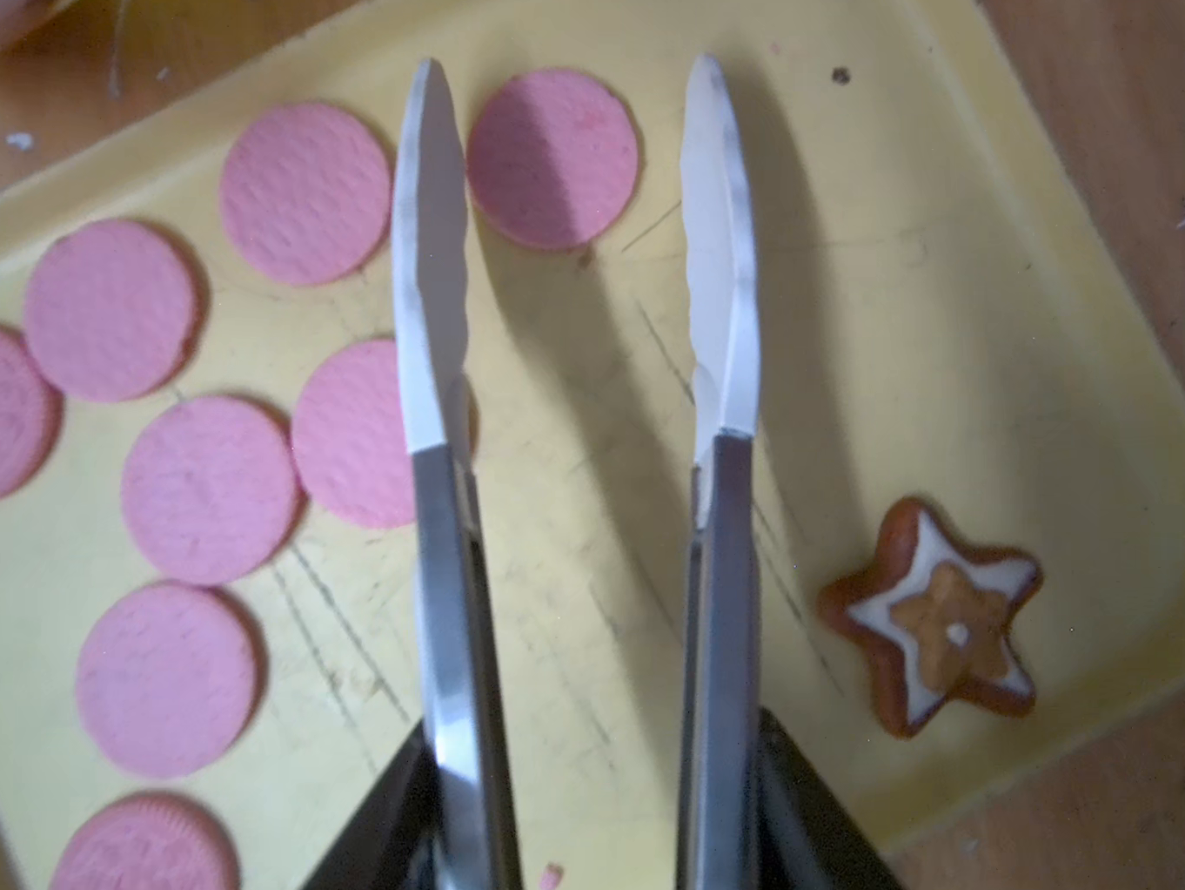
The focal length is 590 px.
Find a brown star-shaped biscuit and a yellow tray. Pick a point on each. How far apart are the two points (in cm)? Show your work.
Brown star-shaped biscuit: pixel (932, 603), depth ≈ 13.2 cm
Yellow tray: pixel (967, 367), depth ≈ 14.7 cm
Offset in the image plane ≈ 5.4 cm
Depth offset = 14.7 - 13.2 = 1.5 cm
Total distance = sqrt(offset in the image plane^2 + depth offset^2) = sqrt(5.4^2 + 1.5^2) = 5.6 cm
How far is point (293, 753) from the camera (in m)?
0.144
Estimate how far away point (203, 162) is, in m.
0.151
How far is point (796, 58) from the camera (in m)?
0.152
